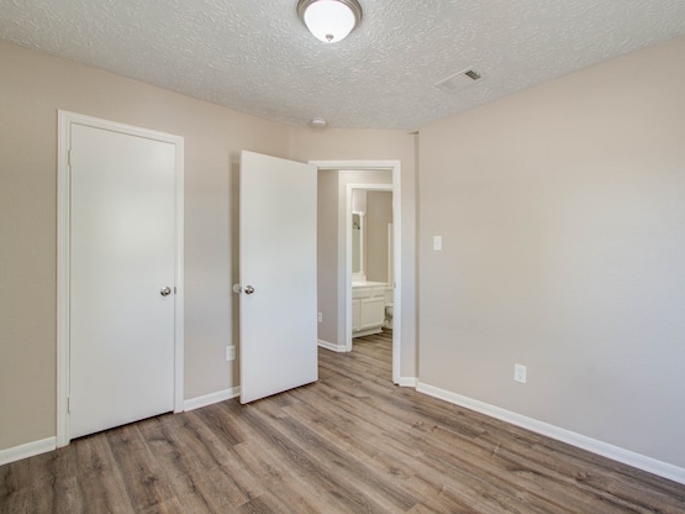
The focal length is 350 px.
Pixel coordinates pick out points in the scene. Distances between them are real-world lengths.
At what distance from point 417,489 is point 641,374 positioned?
1.41 m

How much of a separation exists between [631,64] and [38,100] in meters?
3.45

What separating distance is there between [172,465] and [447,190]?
2656 mm

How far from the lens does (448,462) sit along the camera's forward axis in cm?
199

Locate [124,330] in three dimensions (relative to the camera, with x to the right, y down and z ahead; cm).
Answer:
(-147, 49, 241)

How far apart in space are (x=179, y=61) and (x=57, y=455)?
2445 millimetres

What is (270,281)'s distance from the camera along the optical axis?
2933 mm

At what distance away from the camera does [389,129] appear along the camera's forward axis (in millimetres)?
3204

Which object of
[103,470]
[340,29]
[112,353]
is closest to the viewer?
[340,29]

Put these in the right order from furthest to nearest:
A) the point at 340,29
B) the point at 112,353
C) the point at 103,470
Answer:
the point at 112,353 → the point at 103,470 → the point at 340,29

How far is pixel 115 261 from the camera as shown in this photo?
2367mm

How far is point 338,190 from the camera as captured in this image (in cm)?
431

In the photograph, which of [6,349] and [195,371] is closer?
[6,349]

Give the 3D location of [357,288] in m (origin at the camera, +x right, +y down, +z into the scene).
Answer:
(0.21, 0.44, 4.88)

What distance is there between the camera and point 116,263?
7.78 ft

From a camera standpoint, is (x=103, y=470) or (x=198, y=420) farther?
(x=198, y=420)

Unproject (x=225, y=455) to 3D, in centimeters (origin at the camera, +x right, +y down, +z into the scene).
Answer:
(-69, 117, 209)

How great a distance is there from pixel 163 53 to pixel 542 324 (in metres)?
2.92

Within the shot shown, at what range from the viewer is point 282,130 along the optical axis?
326 centimetres

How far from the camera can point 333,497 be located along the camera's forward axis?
5.66 ft

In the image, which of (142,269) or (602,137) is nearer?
(602,137)

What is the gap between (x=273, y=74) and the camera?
2.30 metres

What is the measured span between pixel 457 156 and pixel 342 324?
2.39 m
